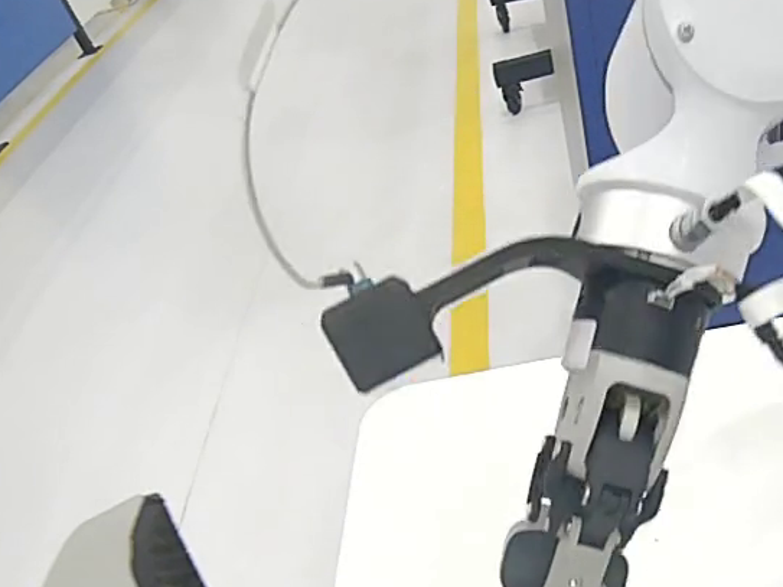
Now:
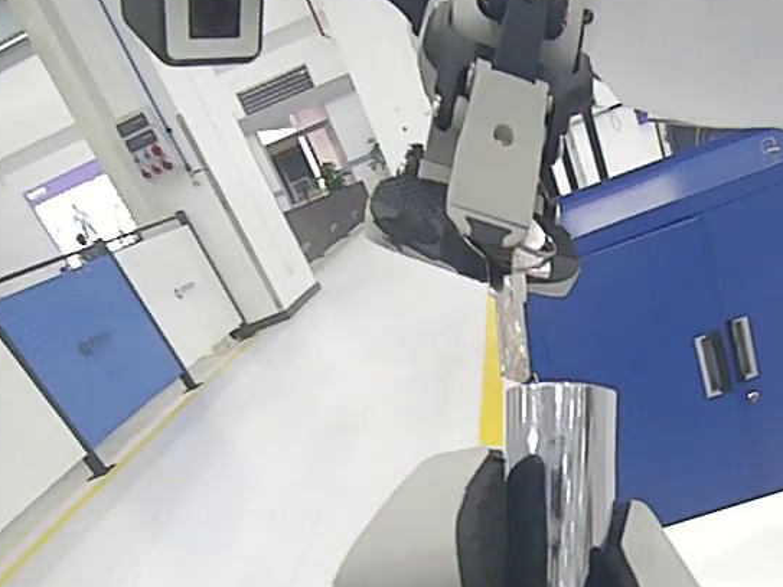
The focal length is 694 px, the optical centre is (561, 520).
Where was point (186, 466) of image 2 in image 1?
[98, 154]
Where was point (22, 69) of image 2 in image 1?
out of view
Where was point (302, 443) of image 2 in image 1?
[239, 141]
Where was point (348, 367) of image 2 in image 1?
[287, 47]
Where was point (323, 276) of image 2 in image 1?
out of view
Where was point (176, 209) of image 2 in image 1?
out of view
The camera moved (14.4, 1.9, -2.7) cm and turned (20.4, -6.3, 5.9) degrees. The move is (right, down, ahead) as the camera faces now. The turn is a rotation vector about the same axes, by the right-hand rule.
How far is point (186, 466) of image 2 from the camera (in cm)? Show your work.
In image 1: (98, 154)
Lens distortion: too large to triangulate
Depth by eye ≈ 347.1 cm
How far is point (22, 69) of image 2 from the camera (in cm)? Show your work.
In image 1: out of view, so can't triangulate
Depth by eye ≈ 471.4 cm
